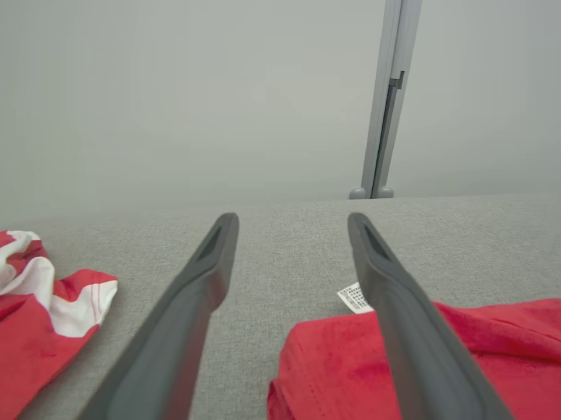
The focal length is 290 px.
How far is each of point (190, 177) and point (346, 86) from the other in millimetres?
389

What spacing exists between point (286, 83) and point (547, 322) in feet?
1.74

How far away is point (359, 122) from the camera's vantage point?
0.60m

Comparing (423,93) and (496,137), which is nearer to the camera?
(423,93)

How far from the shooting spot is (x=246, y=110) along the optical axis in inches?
22.83

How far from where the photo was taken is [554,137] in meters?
0.62

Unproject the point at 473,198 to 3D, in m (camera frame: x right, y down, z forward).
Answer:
(0.276, -0.016, 0.385)

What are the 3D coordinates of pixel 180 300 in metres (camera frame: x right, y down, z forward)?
(-0.024, 0.022, 0.072)

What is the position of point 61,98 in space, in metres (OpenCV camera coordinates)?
(-0.422, -0.216, 0.559)

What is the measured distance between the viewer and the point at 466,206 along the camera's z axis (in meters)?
0.36

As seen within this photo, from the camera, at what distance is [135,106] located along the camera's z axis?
1.872 ft

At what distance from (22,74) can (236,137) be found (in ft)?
1.34

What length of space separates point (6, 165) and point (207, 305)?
80.0 cm

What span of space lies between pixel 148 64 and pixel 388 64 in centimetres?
46.0

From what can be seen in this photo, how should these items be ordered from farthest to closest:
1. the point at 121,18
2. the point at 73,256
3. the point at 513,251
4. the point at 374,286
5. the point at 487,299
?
the point at 121,18, the point at 73,256, the point at 513,251, the point at 487,299, the point at 374,286

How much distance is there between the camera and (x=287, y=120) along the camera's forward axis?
1.941ft

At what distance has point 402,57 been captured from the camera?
0.54 metres

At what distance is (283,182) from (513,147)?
0.56m

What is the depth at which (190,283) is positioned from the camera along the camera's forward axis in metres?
0.08

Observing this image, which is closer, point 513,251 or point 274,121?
point 513,251

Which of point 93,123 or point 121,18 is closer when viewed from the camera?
point 121,18

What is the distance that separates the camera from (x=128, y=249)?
30.2 centimetres

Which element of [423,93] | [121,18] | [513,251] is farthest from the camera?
[423,93]
